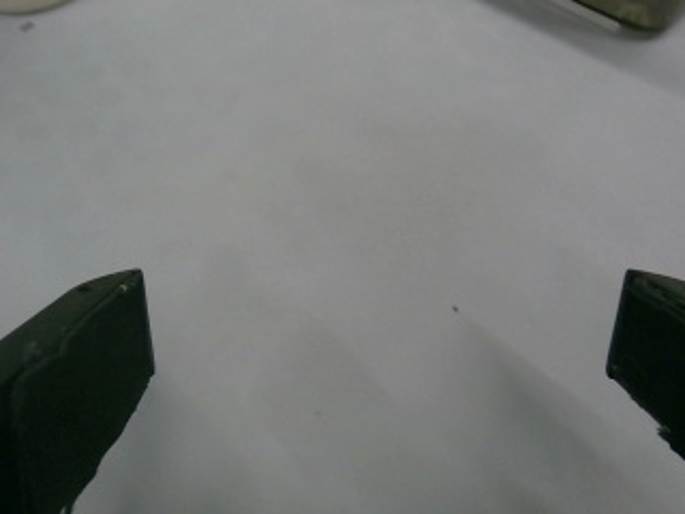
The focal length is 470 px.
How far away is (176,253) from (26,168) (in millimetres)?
69

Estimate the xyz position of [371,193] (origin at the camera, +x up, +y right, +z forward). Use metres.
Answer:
(0.020, 0.009, 0.149)

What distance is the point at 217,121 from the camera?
0.167 meters

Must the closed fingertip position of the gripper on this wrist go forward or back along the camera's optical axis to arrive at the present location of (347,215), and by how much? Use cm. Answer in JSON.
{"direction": "forward", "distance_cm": 3.3}

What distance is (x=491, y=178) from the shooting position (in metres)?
0.150

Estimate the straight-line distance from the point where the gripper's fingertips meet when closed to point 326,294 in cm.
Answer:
2.4

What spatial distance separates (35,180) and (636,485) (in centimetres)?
19.7

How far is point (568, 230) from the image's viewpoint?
14.0 centimetres

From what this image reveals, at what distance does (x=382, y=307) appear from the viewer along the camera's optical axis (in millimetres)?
131

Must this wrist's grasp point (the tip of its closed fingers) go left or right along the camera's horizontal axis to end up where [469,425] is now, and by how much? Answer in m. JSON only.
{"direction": "right", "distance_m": 0.024}

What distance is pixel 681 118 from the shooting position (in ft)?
0.521

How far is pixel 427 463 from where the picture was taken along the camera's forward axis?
0.366 feet

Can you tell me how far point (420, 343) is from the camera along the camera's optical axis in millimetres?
125

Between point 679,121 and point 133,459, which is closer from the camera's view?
point 133,459

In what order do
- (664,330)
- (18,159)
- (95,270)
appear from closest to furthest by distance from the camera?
(664,330), (95,270), (18,159)

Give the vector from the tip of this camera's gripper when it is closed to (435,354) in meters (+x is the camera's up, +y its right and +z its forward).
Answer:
(-0.019, 0.017, 0.011)

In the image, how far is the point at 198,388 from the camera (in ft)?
0.399

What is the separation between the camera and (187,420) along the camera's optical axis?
118 millimetres

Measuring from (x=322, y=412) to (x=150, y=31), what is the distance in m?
0.171

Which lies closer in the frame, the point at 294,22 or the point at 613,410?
the point at 613,410

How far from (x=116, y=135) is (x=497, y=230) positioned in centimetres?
13.5

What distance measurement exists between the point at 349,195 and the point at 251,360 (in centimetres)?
5.9

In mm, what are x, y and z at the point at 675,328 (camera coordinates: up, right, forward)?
(-11, 51, 72)

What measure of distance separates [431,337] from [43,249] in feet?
0.398

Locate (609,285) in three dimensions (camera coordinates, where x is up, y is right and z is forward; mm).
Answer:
(-8, 75, 131)

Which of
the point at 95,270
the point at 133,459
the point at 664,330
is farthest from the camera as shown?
the point at 95,270

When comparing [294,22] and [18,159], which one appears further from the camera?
[294,22]
